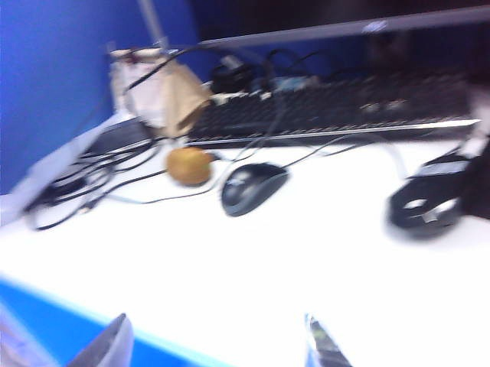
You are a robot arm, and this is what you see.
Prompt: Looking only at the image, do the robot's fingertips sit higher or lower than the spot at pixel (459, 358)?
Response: Higher

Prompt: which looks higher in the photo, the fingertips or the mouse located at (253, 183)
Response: The mouse located at (253, 183)

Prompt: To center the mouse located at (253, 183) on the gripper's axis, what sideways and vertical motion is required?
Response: Right: 0.7 cm; down: 14.0 cm

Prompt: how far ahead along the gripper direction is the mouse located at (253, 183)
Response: 29.8 cm

